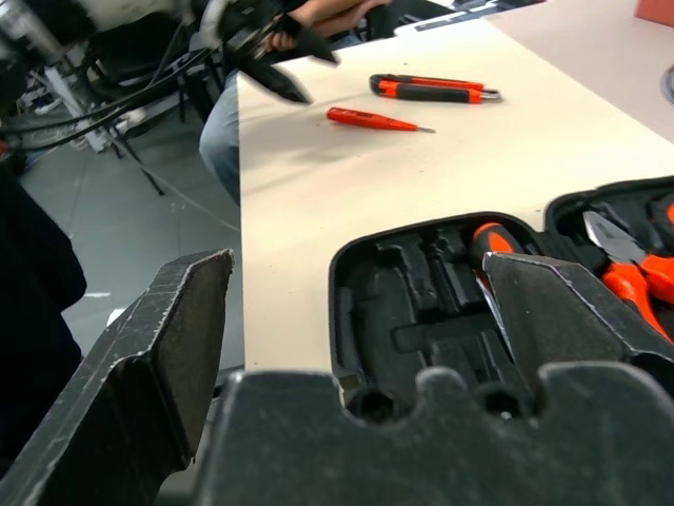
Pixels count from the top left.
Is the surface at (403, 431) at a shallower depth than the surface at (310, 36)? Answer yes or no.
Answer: Yes.
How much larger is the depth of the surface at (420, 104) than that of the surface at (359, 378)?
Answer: 25.9cm.
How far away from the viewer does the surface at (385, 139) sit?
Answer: 43.9cm.
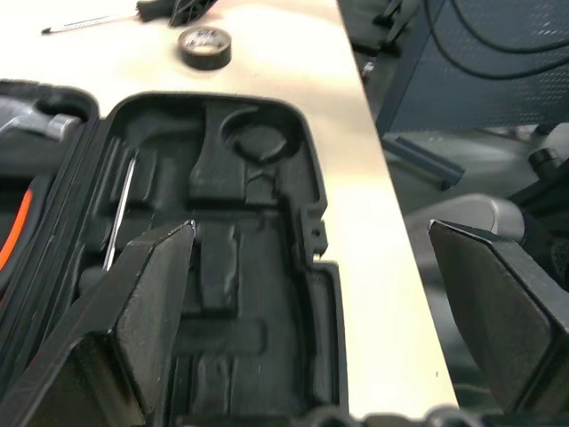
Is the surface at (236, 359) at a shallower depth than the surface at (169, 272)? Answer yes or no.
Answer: No.
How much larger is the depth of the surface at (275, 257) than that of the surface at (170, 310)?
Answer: 12.3cm.
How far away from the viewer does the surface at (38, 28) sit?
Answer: 30.6cm.
